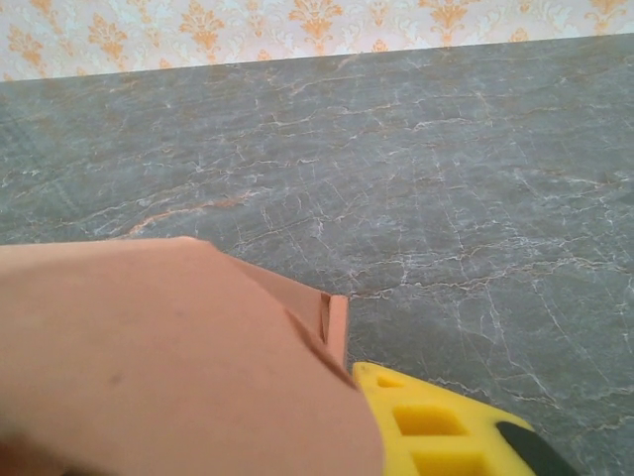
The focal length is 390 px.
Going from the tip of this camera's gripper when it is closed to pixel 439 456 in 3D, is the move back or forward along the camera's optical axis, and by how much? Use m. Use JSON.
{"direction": "back", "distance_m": 0.034}

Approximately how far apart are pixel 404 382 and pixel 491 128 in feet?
0.823

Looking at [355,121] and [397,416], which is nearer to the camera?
[397,416]

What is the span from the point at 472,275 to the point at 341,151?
0.141 metres

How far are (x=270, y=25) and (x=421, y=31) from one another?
170 millimetres

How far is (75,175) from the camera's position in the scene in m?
0.331

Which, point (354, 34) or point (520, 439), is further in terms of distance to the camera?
point (354, 34)

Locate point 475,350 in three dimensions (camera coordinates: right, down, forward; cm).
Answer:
(6.6, 5.0, 16.5)

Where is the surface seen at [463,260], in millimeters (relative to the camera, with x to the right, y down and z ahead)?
(73, 13, 200)

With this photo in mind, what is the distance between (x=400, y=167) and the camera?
10.41 inches

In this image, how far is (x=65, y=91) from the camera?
486 mm

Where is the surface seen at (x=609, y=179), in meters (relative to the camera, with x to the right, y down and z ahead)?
(0.168, -0.032, 0.223)

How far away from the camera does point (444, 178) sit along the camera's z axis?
0.249m

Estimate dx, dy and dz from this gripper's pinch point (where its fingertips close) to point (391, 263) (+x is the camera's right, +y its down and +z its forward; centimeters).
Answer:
(3.7, -2.0, 11.3)

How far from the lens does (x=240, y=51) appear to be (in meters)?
0.474

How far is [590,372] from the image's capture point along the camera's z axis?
15.1 cm

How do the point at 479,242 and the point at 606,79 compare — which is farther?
the point at 606,79

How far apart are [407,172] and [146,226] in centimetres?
18.1

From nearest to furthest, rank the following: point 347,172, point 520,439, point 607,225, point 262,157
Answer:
point 520,439 < point 607,225 < point 347,172 < point 262,157

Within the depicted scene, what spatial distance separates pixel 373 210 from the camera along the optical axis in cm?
23.8

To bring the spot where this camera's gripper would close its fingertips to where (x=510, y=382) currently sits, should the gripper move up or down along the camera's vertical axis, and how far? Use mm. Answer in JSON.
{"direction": "down", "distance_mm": 24}

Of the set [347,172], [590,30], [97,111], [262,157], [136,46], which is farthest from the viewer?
[136,46]

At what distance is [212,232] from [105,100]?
0.305 meters

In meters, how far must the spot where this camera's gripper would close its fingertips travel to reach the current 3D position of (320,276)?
0.116

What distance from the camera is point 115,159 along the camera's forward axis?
0.339 meters

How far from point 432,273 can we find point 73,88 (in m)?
0.518

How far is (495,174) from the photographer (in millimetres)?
243
